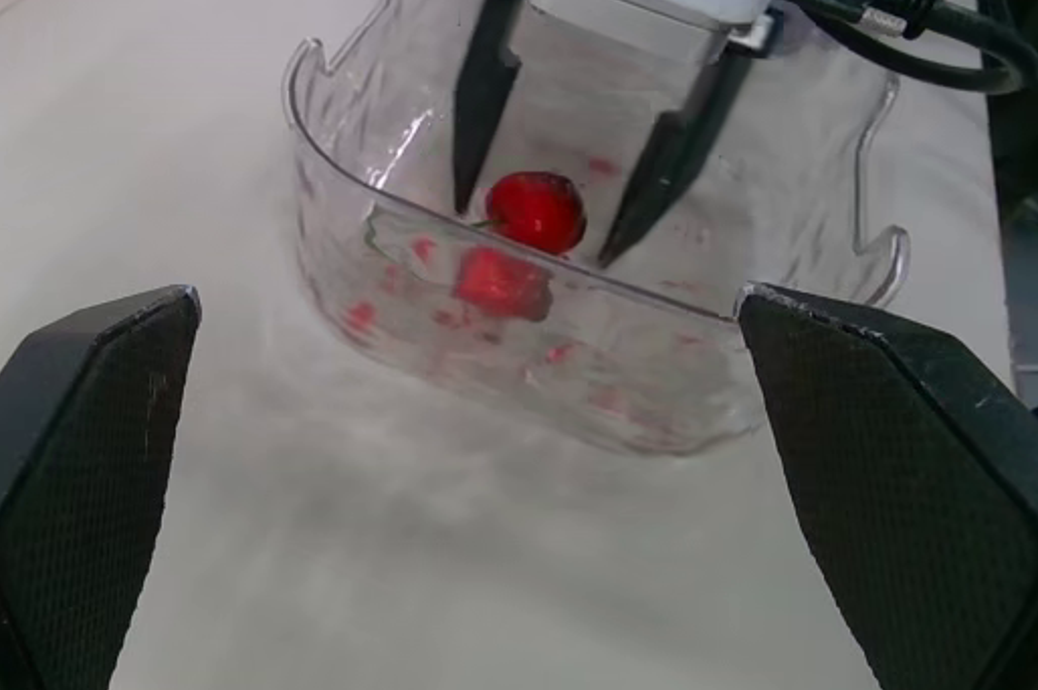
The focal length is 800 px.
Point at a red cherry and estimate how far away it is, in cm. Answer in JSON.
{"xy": [532, 206], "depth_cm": 24.9}
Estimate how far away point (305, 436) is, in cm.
21.4
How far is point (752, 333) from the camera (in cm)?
9.8
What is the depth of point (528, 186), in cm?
25.0
